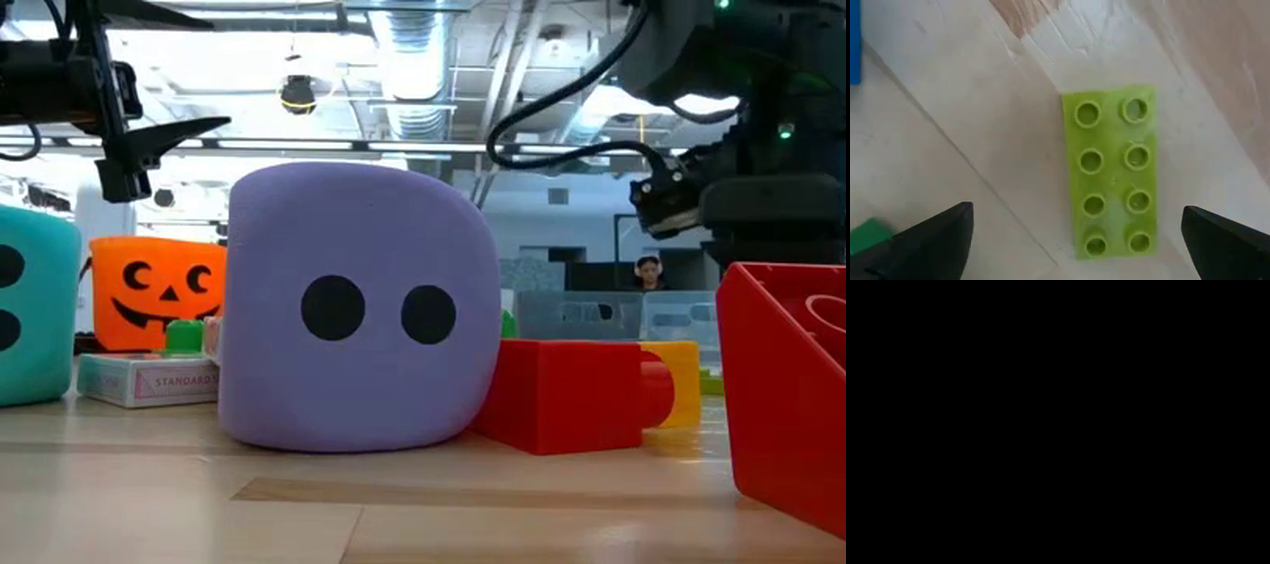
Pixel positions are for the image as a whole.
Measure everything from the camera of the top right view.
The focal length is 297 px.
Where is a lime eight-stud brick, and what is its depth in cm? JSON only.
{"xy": [1110, 170], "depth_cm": 10.6}
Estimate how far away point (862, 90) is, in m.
0.110
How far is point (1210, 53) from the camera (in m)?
0.106
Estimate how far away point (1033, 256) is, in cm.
12.6
